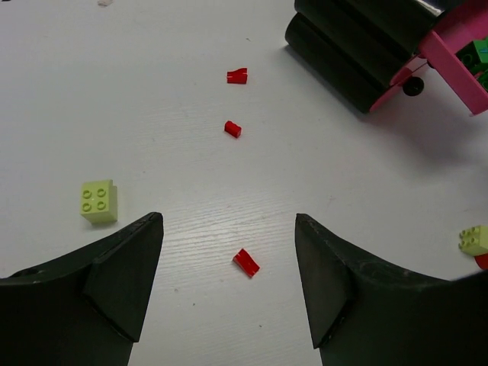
- What is the forward (approach-axis) distance from the jaw tips to the yellow-green brick @ (98, 201)? (in cm) Reply in plain English.
- Something like 12.1 centimeters.
- The gripper needs to line up with the yellow-green brick @ (98, 201); what side-to-side move does that take? (in cm) Reply in plain English.
- I'd say 15.7 centimeters left.
- how much distance between gripper fingers and the small red lego @ (246, 262)
(in cm) Reply in plain English.
- Estimated at 22.7 centimeters.
